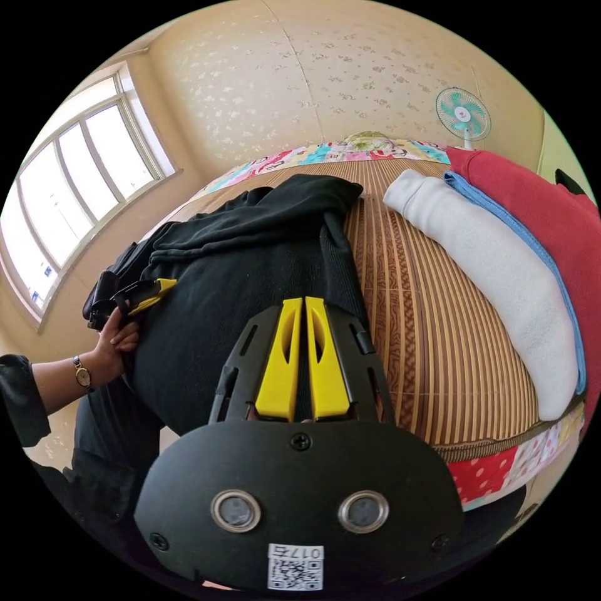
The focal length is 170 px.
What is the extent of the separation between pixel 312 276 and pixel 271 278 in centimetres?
5.8

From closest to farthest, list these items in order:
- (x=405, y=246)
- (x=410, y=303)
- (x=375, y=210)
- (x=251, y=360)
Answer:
(x=251, y=360), (x=410, y=303), (x=405, y=246), (x=375, y=210)

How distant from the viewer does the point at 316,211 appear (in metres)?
0.250

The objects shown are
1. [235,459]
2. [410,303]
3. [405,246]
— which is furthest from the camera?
[405,246]

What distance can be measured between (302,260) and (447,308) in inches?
7.78

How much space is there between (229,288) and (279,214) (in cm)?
15.2

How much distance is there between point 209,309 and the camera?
0.766ft

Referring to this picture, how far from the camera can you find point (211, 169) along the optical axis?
162.8 centimetres

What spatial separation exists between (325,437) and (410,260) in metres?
0.236

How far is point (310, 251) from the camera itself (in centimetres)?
25.7

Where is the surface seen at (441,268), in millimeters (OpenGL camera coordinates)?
(188, 51, -184)

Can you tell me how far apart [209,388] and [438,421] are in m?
0.224

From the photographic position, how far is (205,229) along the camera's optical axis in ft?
1.260

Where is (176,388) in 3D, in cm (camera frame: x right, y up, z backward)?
(-15.4, -10.2, -17.4)

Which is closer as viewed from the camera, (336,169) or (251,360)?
(251,360)

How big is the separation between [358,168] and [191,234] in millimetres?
644

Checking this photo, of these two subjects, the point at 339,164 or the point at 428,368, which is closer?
the point at 428,368

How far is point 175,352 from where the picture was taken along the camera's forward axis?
205 millimetres

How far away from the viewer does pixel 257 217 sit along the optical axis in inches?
12.92

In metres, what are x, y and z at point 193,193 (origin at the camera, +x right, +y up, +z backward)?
(-1.271, 1.372, -1.627)

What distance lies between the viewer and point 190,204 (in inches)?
38.99

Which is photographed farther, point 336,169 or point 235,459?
point 336,169

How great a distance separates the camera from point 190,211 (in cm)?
81.0
